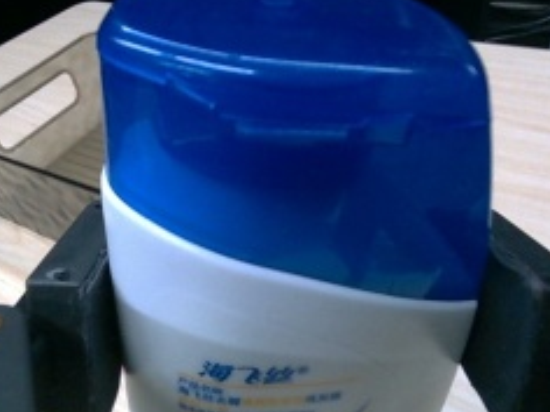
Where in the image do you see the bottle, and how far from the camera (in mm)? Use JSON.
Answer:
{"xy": [290, 259], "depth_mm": 63}

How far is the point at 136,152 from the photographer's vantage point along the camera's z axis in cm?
6.3

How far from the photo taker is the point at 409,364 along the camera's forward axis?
7.6 cm

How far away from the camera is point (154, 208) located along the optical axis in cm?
6.4

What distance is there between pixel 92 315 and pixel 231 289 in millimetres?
22

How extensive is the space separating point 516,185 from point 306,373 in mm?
293

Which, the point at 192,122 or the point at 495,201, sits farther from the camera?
the point at 495,201

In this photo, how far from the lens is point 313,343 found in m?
0.068

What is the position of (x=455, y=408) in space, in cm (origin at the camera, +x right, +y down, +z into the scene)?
(7.8, 8.8, 23.0)

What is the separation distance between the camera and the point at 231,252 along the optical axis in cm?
6.3

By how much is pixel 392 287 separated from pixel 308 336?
13 millimetres

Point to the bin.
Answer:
(33, 159)

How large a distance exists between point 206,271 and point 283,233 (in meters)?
0.011

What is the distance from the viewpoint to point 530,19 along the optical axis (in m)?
1.711

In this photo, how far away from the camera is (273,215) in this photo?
0.061 m

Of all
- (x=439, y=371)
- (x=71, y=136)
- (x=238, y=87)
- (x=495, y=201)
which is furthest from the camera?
(x=71, y=136)

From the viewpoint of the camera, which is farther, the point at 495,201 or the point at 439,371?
the point at 495,201

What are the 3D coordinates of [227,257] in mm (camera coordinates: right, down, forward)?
(-6, 6, 63)

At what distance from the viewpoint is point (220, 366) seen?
2.74 inches
